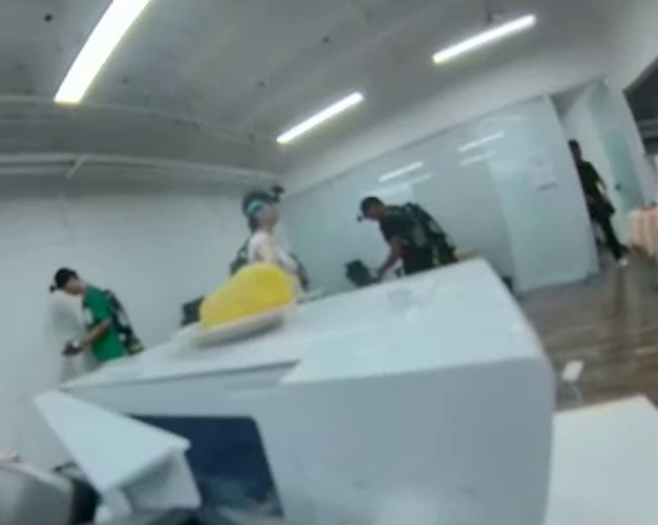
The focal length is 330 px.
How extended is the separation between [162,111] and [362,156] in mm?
3155

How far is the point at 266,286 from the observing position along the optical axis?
0.267 m

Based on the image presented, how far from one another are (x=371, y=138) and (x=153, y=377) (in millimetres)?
5619

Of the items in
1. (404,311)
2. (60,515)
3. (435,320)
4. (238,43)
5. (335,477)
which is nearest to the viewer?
(60,515)

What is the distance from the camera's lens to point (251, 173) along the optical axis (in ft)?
16.534

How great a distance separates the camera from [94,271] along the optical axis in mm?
2809

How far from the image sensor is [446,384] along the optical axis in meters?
0.111

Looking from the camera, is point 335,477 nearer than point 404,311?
Yes

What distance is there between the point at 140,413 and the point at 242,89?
5238 mm

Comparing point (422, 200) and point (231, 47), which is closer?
point (231, 47)

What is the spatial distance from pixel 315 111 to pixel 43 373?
5168mm

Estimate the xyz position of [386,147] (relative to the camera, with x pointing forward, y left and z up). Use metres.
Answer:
(5.325, -0.895, 1.702)

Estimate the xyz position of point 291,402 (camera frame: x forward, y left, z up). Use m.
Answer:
(0.131, 0.013, -0.057)

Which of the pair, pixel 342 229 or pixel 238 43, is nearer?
pixel 238 43

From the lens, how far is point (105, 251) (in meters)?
3.006

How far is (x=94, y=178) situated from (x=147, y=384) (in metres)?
4.003

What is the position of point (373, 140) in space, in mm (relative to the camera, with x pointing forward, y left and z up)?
(5402, -718, 1835)

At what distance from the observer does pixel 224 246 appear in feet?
15.469

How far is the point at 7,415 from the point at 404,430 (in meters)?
3.112

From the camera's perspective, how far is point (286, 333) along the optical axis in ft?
0.806

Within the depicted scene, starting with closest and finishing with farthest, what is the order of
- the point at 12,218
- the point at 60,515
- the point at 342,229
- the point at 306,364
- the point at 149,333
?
the point at 60,515
the point at 306,364
the point at 12,218
the point at 149,333
the point at 342,229

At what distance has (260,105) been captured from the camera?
505.9cm

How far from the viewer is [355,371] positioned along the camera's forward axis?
12.6 centimetres
